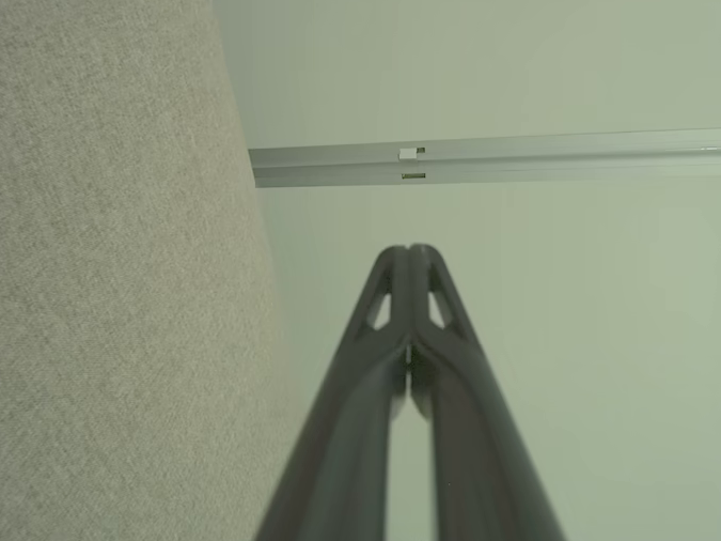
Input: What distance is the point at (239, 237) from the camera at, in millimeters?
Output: The depth is 391 mm.
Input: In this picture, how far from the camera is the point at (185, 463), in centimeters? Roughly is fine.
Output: It's 30 cm away.
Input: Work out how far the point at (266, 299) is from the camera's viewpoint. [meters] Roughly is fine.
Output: About 0.46 m from the camera.
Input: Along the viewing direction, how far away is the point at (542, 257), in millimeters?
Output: Maybe 806 mm.
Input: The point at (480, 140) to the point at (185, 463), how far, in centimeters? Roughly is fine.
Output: 57 cm
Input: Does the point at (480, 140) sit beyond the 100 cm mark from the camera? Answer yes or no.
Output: No
